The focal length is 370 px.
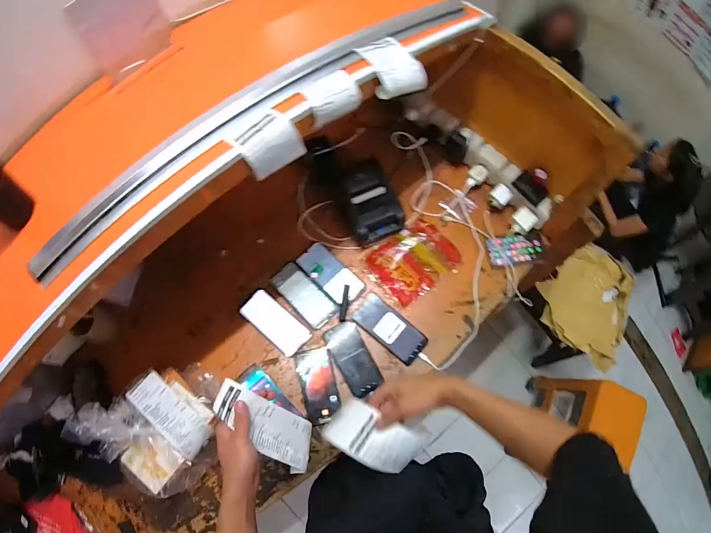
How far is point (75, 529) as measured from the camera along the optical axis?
0.529 meters

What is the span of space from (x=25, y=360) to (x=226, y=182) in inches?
15.44

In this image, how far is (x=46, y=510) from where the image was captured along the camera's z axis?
1.759ft

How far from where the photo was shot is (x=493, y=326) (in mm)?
1552

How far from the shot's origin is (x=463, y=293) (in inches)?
32.21

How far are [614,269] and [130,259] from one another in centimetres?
146.1

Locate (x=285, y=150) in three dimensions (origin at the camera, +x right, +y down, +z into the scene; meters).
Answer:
(-0.092, -0.160, 0.485)

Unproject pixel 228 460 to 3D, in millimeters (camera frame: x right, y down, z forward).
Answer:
(-160, 250, 411)

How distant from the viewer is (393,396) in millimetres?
534

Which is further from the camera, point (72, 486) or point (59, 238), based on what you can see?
point (72, 486)

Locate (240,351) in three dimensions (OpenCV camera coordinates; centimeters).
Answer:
(-25.3, 18.6, 77.2)

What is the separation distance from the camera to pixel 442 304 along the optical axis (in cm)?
80.8

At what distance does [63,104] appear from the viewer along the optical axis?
489 mm

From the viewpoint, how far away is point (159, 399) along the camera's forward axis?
23.70 inches

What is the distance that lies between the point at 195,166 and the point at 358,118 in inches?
24.04

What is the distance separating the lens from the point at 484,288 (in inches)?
33.66

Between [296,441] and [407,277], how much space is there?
0.448 metres

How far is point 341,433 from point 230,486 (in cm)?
19.2

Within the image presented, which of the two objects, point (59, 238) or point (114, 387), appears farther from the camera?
point (114, 387)

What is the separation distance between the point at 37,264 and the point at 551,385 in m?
1.600
